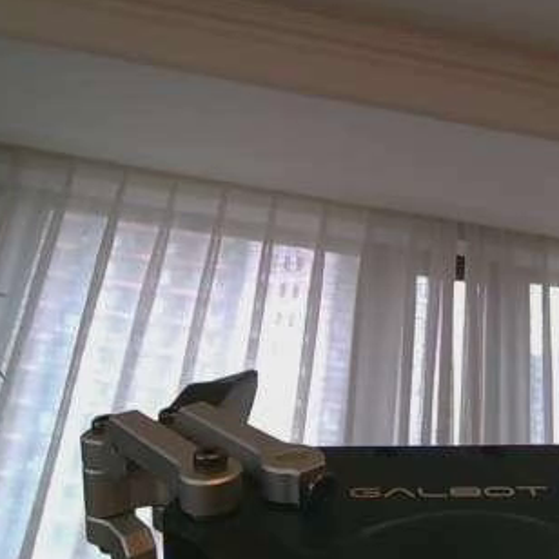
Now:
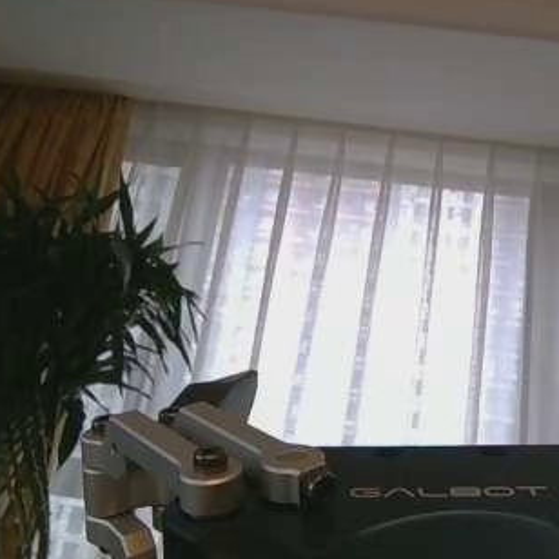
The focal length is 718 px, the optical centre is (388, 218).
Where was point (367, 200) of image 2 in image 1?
[196, 253]
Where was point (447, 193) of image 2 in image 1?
[278, 248]
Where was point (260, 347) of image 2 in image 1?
[69, 404]
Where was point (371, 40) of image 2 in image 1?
[201, 94]
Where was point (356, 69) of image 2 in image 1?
[187, 121]
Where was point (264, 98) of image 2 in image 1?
[89, 143]
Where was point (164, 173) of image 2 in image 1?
out of view
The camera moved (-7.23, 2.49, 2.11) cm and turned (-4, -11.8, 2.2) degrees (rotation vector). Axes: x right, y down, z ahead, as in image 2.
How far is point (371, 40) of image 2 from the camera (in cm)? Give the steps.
In image 1: (201, 94)
Lens distortion: small
Without the rotation = (201, 94) rotated by (4, 11.8, -2.2) degrees = (346, 51)
Parallax in x = 346 − 371 = -25 px
Pixels from centre = 346 − 388 = -42 px
Depth = (focal length × move right − pixels from centre × move ahead) / parallax = (718 × (-7.23) − (-42) × 2.11) / (-25) = (-5191.14 − (-88.62)) / (-25) = -5102.52 / (-25) = 204.1 cm
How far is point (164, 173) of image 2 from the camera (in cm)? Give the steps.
In image 1: out of view, so can't triangulate
Estimated depth ≈ 276.0 cm
